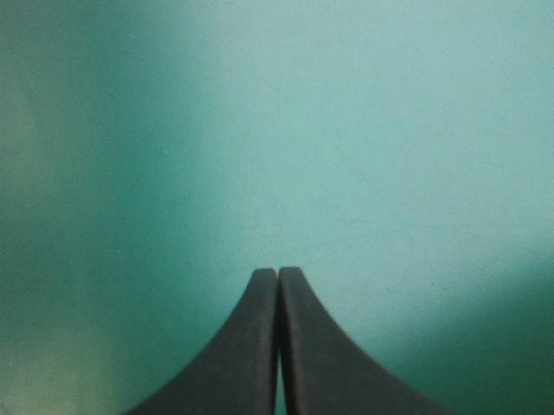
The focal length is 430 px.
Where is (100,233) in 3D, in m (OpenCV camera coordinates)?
(-0.125, 0.035, 0.311)

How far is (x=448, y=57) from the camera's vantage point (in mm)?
385

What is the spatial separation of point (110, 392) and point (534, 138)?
1.266 ft

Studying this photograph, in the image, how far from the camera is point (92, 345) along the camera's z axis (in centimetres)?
29.1

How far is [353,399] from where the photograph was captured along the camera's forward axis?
0.200 feet

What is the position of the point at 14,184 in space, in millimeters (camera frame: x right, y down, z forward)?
(-188, -1, 314)

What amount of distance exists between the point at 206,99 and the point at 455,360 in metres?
0.274

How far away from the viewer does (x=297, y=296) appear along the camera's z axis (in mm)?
97

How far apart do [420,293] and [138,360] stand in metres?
0.208

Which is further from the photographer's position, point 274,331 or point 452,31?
point 452,31

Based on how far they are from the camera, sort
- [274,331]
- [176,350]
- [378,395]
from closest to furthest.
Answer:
[378,395] < [274,331] < [176,350]

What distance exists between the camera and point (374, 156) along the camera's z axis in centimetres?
35.2

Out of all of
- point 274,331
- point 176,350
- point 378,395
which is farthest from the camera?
point 176,350

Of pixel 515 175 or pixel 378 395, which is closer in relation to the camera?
pixel 378 395

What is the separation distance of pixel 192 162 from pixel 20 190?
124 millimetres

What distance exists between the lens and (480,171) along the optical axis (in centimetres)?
35.8

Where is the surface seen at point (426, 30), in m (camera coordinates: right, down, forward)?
(0.138, -0.141, 0.390)

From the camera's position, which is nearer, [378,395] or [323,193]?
[378,395]

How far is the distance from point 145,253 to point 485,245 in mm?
262

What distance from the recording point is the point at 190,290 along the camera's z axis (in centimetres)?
30.7

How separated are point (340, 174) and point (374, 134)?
4.7cm

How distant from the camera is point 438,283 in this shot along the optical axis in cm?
32.9

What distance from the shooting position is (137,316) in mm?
299
